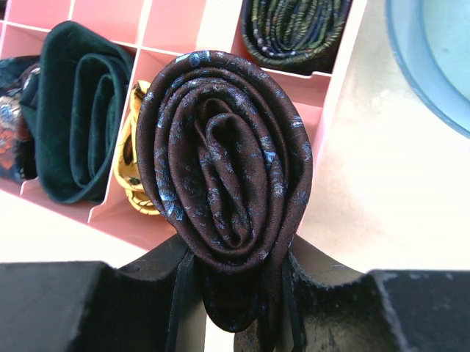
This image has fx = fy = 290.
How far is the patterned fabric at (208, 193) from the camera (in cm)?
9.7
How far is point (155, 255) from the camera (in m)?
0.086
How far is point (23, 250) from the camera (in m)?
0.299
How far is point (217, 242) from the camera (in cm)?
9.0
